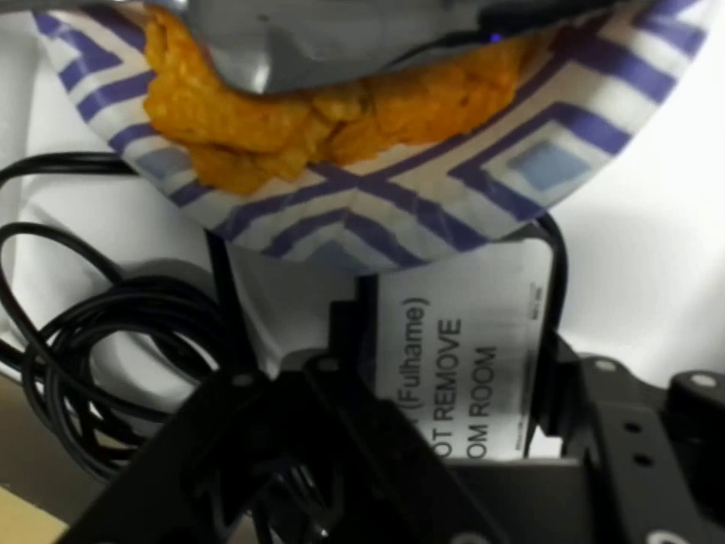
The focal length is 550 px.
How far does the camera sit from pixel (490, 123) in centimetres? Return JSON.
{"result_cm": 11.8}

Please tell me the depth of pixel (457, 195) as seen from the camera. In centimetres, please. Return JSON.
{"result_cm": 11.6}

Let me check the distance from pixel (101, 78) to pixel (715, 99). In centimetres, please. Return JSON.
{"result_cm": 15.0}

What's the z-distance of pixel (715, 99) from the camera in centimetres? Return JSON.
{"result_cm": 14.8}

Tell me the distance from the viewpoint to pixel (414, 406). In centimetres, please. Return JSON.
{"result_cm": 14.2}

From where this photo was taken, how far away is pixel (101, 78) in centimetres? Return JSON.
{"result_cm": 11.9}

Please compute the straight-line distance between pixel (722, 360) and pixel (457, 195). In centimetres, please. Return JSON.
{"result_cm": 11.4}

